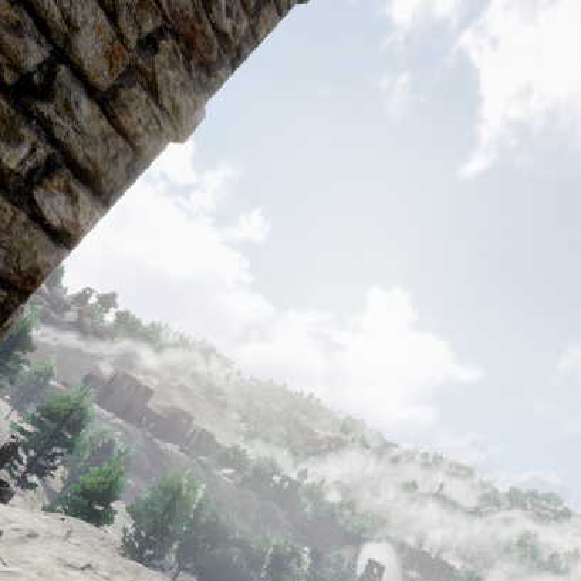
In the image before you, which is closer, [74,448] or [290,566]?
[74,448]

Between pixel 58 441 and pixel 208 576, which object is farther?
pixel 208 576

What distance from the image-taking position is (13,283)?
97.0 inches

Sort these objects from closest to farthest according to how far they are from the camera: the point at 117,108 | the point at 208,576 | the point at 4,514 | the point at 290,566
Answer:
the point at 117,108, the point at 4,514, the point at 208,576, the point at 290,566

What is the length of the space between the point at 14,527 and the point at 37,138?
11108 mm

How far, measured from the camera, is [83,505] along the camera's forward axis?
101ft

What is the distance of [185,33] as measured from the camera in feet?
9.69

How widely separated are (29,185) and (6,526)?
10.8 meters

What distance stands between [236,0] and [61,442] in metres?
44.2

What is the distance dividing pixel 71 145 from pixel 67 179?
173 millimetres

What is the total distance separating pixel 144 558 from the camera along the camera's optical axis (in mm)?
38217

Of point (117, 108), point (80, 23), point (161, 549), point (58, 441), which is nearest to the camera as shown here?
point (80, 23)

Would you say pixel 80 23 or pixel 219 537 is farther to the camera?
pixel 219 537

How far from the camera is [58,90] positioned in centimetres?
245

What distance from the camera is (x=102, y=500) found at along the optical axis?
1208 inches

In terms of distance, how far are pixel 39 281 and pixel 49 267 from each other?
0.29 ft

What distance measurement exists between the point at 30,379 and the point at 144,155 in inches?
3540

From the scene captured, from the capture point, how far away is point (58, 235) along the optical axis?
102 inches

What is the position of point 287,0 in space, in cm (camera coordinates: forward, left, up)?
(361, -2, 216)

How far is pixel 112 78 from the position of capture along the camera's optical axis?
266cm

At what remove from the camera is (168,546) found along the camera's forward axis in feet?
161

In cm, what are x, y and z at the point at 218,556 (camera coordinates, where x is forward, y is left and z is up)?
(5199, 789, -3069)

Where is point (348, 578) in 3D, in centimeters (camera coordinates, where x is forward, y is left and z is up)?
(7073, -989, -4731)
